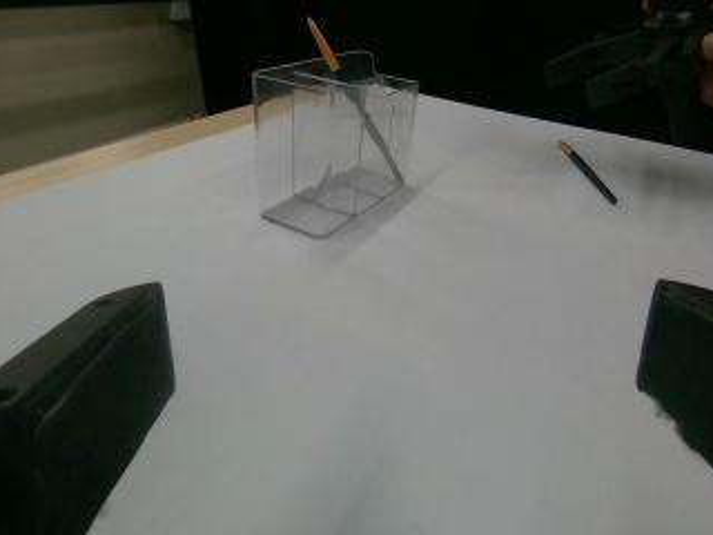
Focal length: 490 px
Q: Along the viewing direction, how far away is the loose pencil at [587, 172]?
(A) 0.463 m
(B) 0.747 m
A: (A) 0.463 m
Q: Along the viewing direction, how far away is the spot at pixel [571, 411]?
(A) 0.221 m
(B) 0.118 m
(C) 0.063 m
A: (A) 0.221 m
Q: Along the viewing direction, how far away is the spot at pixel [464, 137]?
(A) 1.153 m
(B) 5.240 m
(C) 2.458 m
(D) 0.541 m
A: (D) 0.541 m
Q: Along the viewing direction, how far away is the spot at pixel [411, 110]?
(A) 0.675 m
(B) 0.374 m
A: (B) 0.374 m
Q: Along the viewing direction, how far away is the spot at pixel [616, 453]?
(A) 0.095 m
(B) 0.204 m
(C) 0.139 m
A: (B) 0.204 m
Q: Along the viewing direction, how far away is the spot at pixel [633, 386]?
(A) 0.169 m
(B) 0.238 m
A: (B) 0.238 m
